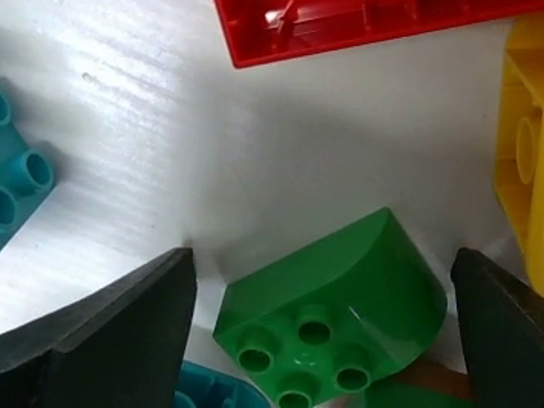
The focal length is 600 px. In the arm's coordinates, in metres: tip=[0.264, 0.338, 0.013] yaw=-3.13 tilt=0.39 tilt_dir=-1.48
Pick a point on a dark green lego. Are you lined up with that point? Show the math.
Dark green lego: pixel (327, 321)
Going straight down, the gripper lands at: (322, 263)
Error right in the image ~ 0.003 m
Error up in the image ~ 0.002 m
Image right, in the arm's axes = (cos(yaw), sin(yaw)) = (cos(-3.13), sin(-3.13)) = (-1.000, -0.012)
Image up, in the arm's axes = (-sin(yaw), cos(yaw)) = (0.012, -1.000)
Move = error right * image right + error up * image up = 0.003 * (-1.000, -0.012) + 0.002 * (0.012, -1.000) = (-0.003, -0.002) m
Target = tip + move = (0.264, 0.338) + (-0.003, -0.002) = (0.261, 0.336) m
Length of the move = sqrt((-0.003)**2 + (-0.002)**2) = 0.004 m
Lined up (within 0.02 m)? 0.004 < 0.02, so yes
